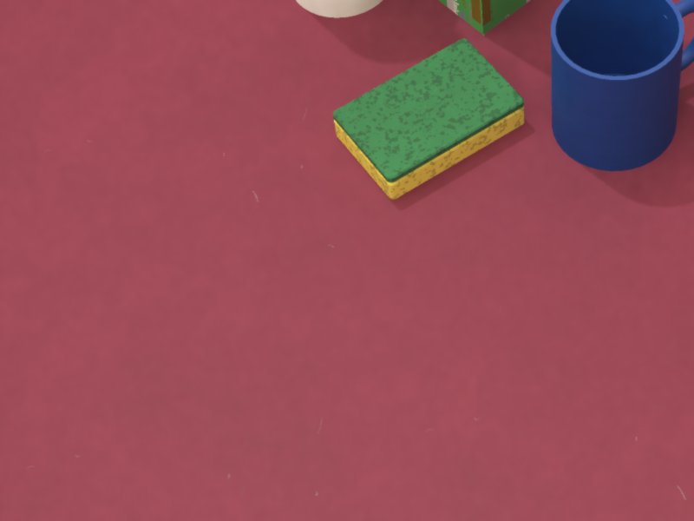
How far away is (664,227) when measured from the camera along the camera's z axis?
1.15 metres

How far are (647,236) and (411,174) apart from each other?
0.512ft

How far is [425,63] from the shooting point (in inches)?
47.85

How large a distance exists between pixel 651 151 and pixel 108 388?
0.38 metres

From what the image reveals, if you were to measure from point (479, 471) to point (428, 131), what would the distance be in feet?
0.78

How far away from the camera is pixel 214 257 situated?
117.4 cm

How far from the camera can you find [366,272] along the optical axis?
115.6 cm

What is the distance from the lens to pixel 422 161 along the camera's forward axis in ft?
3.84

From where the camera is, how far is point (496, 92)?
119.6cm

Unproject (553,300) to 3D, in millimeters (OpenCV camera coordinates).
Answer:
(129, 25, 1130)

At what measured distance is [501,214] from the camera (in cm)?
117.1

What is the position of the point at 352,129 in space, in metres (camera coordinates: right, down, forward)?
(0.004, -0.086, 1.190)

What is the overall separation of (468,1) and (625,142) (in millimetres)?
165

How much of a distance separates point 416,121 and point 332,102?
0.246 feet

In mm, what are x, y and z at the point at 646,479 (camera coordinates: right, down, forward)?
(174, 127, 1055)

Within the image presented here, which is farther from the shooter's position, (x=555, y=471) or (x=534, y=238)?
(x=534, y=238)

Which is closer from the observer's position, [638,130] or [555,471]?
[555,471]

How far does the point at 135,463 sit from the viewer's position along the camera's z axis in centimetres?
109.5

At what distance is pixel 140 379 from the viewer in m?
1.13

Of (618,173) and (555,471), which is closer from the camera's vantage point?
(555,471)

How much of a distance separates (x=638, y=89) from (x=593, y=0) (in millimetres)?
79
